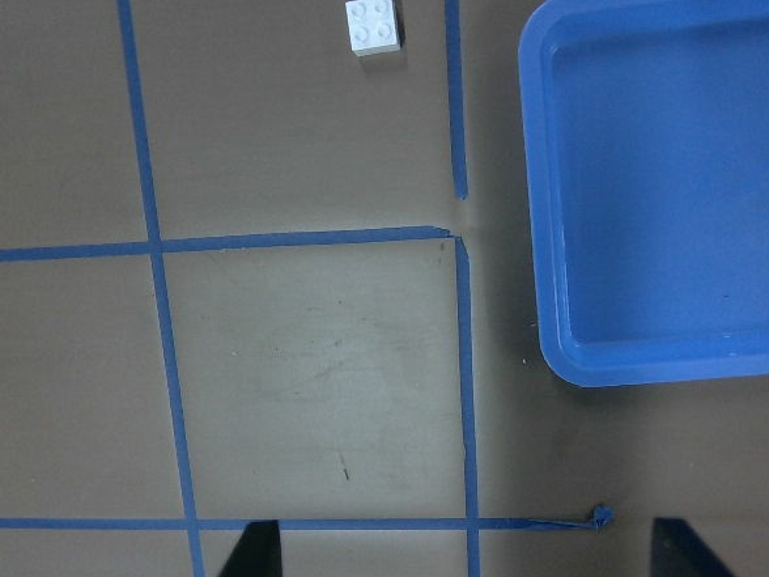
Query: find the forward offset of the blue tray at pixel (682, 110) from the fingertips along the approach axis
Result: Around 0.285 m
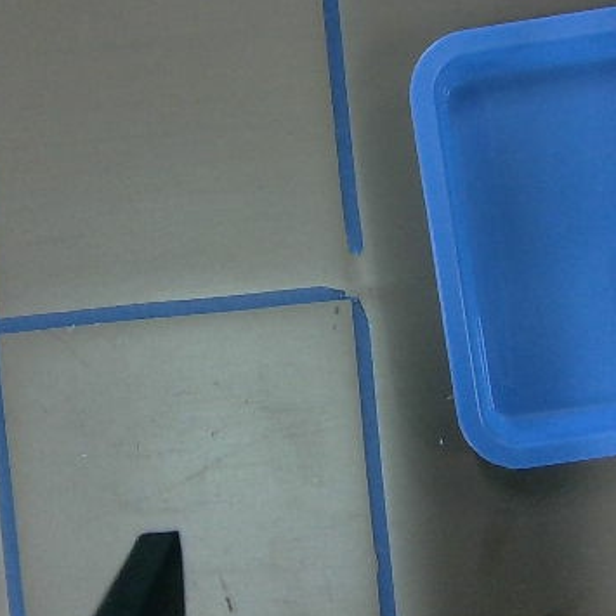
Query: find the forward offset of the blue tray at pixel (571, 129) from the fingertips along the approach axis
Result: Around 0.364 m
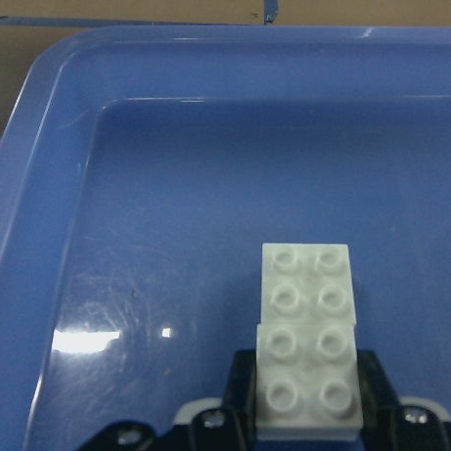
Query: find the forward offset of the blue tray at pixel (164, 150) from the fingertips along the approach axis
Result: Around 0.073 m
